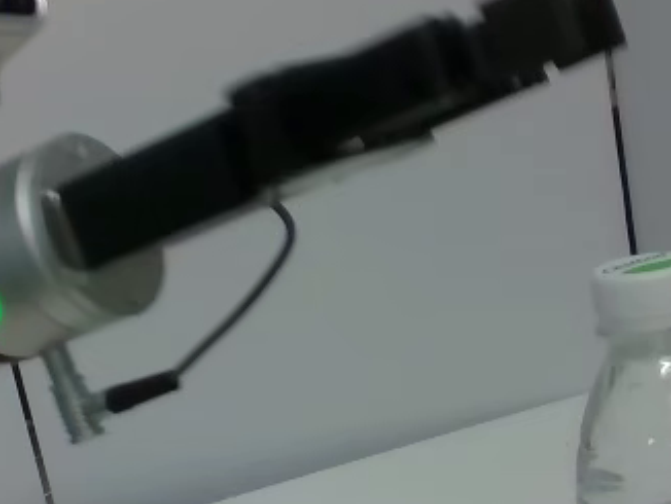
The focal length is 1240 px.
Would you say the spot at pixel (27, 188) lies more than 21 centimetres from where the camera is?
Yes.
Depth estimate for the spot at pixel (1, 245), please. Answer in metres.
0.323
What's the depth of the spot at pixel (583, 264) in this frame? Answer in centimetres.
83.5
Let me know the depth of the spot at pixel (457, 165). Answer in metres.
0.799
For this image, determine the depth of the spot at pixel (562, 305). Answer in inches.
32.9
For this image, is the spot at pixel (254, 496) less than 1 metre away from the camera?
Yes.
